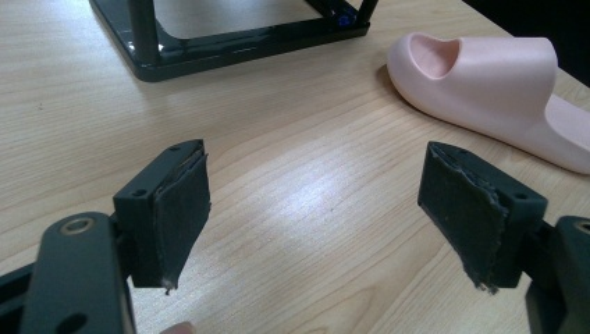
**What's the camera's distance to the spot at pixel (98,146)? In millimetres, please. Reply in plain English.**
The spot at pixel (98,146) appears at a camera distance of 188 mm.

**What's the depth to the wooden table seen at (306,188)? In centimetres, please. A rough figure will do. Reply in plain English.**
The estimated depth of the wooden table seen at (306,188) from the camera is 21 cm.

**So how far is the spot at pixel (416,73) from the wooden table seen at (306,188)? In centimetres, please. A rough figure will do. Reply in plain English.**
Measured point to point, the spot at pixel (416,73) and the wooden table seen at (306,188) are 16 cm apart.

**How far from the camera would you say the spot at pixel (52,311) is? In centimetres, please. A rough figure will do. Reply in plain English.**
The camera is separated from the spot at pixel (52,311) by 5 cm.

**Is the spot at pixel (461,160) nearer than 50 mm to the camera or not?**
Nope

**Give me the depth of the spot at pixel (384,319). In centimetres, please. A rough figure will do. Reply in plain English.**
Looking through the camera, the spot at pixel (384,319) is about 17 cm away.

